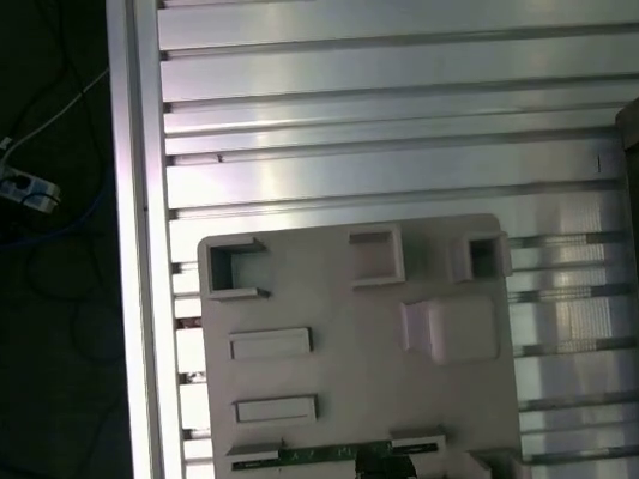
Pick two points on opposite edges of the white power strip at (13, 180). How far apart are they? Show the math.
Real size ≈ 7.2 cm
Edges: (7, 198), (17, 170)
Apparent size = √((17 - 7)² + (198 - 170)²) = 30 px
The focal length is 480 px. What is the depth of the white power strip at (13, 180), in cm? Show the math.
Distance from the camera = focal length × real size / apparent size = 480 × 7.2 / 30 = 115.2 cm
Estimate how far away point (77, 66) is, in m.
1.169
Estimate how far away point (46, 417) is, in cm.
113.5
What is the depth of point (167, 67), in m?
0.348
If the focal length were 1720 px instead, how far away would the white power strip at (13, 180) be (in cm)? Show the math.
Distance from the camera = focal length × real size / apparent size = 1720 × 7.2 / 30 = 412.8 cm
